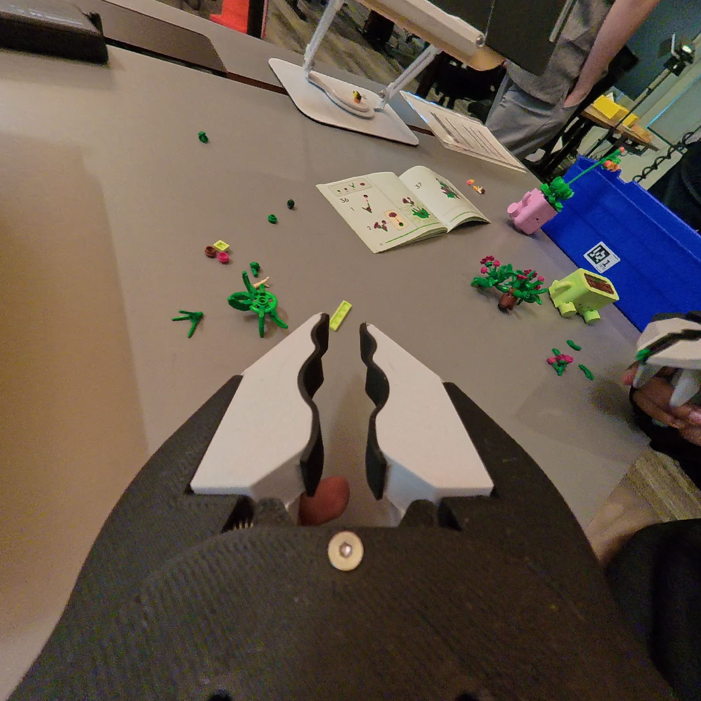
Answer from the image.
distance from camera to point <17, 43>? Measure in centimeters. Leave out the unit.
24.1

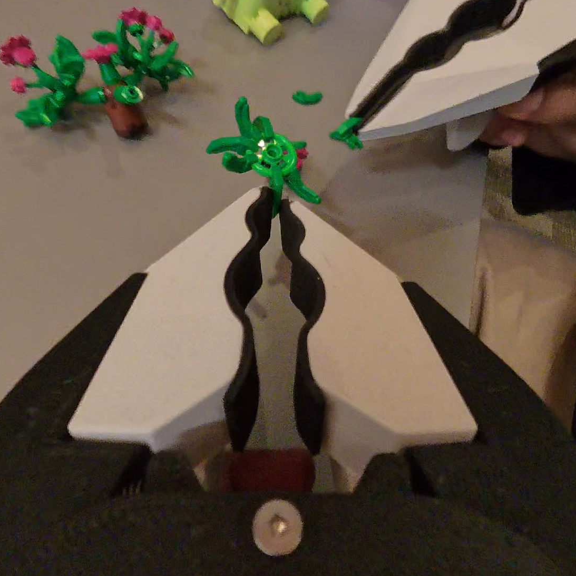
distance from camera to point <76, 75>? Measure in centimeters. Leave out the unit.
17.2

